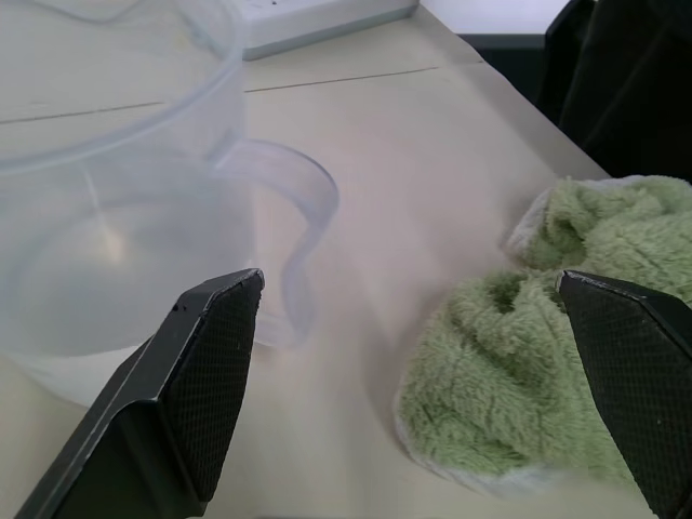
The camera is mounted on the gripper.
<question>Which one is more in the foreground, the spot at pixel (x=457, y=85) or the spot at pixel (x=446, y=446)?
[A] the spot at pixel (x=457, y=85)
[B] the spot at pixel (x=446, y=446)</question>
<answer>B</answer>
<question>Which sits closer to the camera, the spot at pixel (x=612, y=282) or the spot at pixel (x=510, y=316), in this frame?
[A] the spot at pixel (x=510, y=316)
[B] the spot at pixel (x=612, y=282)</question>
<answer>B</answer>
<question>How far does the spot at pixel (x=204, y=288) lie from the point of view of this shot?
[A] 0.115 metres
[B] 0.080 metres</question>
<answer>B</answer>
<question>Between the spot at pixel (x=469, y=502) and the spot at pixel (x=510, y=316), how far is it?
[A] 0.256 metres
[B] 0.127 metres
[C] 0.063 metres
[D] 0.515 metres</question>
<answer>C</answer>
